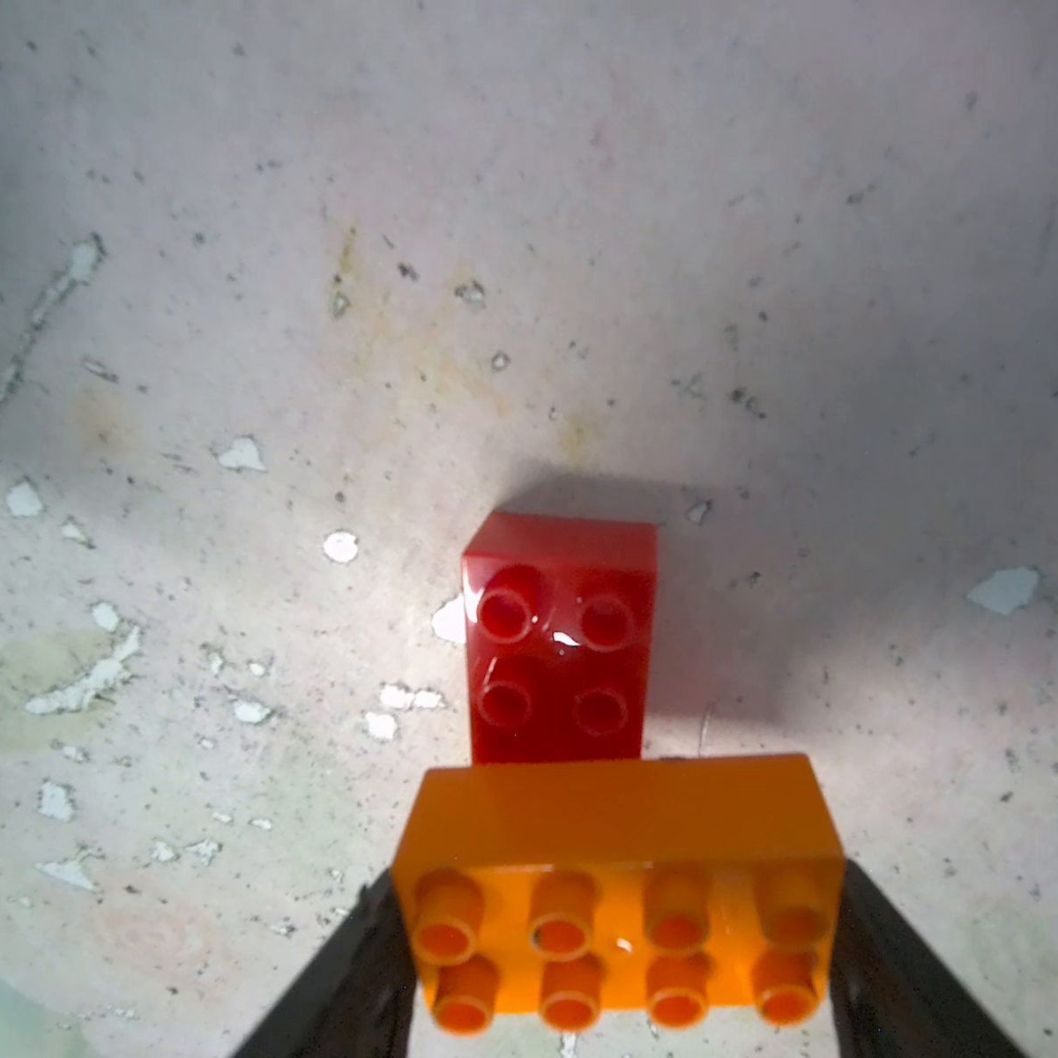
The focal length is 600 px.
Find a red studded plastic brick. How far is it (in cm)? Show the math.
Location: (558, 578)
Endpoints: (467, 638), (651, 633)
Size in pixels = sqrt((651 - 467)^2 + (638 - 633)^2) = 184 px
Actual size: about 3.0 cm
Distance = focal length * actual size / size in pixels = 600 * 3.0 / 184 = 9.8 cm
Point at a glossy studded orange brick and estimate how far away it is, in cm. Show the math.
Location: (599, 887)
Endpoints: (400, 902), (840, 888)
Size in pixels = sqrt((840 - 400)^2 + (902 - 888)^2) = 440 px
Actual size: about 6.0 cm
Distance = focal length * actual size / size in pixels = 600 * 6.0 / 440 = 8.2 cm
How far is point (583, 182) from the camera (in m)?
0.095
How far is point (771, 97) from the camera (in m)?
0.089
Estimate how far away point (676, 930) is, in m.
0.081
